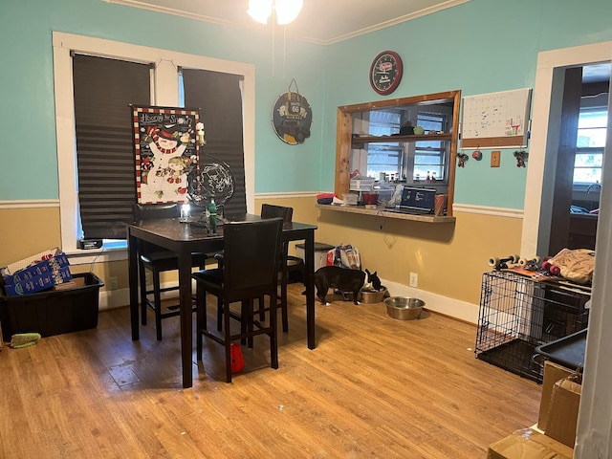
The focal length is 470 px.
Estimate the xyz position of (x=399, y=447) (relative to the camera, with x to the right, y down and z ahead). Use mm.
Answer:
(427, 996, 2133)

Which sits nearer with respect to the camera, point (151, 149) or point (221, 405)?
point (221, 405)

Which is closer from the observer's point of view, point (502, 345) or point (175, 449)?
point (175, 449)

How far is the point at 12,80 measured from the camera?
11.1 feet

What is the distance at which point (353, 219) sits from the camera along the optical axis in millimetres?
4859

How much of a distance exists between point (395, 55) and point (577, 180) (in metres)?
3.78

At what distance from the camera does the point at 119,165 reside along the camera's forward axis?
3908 millimetres

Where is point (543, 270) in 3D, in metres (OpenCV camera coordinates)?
(1.52, 0.26, 2.97)

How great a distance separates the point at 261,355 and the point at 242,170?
6.83 ft

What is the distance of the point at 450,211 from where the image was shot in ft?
12.8

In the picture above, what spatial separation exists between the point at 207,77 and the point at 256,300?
209cm

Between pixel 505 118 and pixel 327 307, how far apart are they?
6.86ft

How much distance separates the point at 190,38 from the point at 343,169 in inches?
76.6

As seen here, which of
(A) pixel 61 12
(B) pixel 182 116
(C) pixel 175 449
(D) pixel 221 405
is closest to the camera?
(C) pixel 175 449

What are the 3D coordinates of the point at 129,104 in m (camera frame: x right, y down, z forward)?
(-1.48, -1.05, 3.91)

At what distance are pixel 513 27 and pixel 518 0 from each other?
18cm

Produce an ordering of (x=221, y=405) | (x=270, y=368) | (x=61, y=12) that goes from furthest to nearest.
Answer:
(x=61, y=12) → (x=270, y=368) → (x=221, y=405)

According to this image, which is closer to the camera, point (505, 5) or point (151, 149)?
point (505, 5)

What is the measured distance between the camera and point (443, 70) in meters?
3.88

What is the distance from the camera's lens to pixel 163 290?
3.47 meters

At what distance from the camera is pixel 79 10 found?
358 centimetres

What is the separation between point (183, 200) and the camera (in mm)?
4254

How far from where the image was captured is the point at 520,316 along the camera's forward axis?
3365mm
